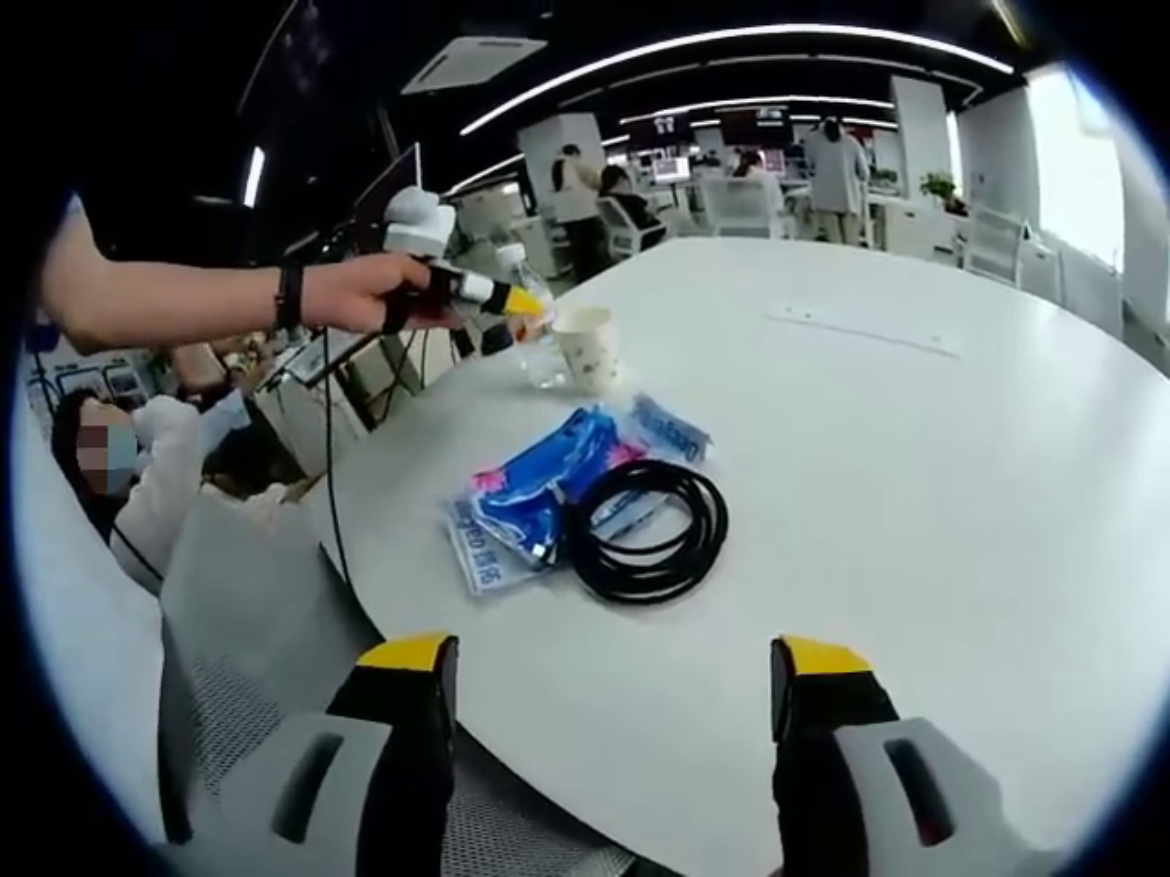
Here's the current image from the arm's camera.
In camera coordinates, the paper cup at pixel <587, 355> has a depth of 38.4 cm.
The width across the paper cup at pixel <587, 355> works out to 5.5 cm.
